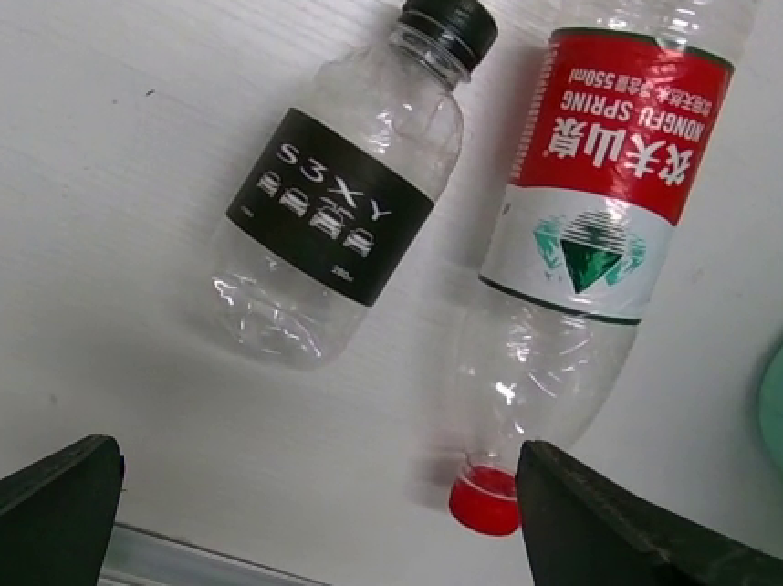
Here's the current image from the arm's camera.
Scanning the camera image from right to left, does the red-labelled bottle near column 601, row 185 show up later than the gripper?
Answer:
No.
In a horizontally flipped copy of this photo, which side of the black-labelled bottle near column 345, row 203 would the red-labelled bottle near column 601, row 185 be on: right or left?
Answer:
Left.
